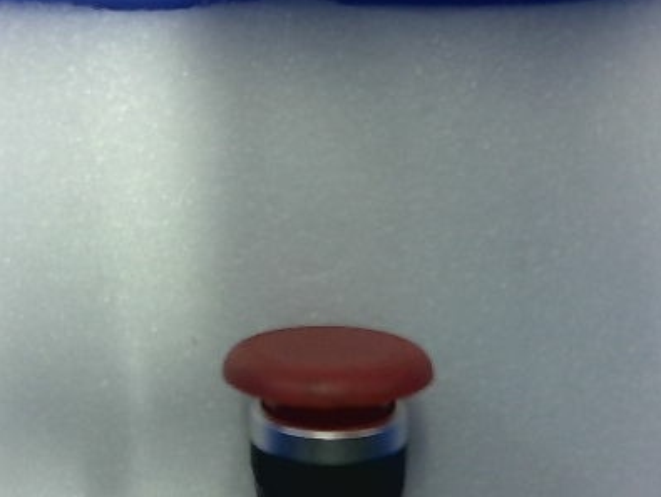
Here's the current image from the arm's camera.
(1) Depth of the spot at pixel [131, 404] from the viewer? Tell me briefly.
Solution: Maybe 18.0 cm.
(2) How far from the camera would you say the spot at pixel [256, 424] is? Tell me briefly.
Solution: I'd estimate 15.2 cm.
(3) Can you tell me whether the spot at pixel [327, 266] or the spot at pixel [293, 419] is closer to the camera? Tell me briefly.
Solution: The spot at pixel [293, 419] is nearer the lens.
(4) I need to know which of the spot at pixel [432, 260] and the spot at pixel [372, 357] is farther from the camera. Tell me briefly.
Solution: The more distant is the spot at pixel [432, 260].
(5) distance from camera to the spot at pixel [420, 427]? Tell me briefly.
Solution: It's 18.5 cm away.
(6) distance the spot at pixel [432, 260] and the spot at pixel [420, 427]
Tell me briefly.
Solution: Roughly 4.0 cm.
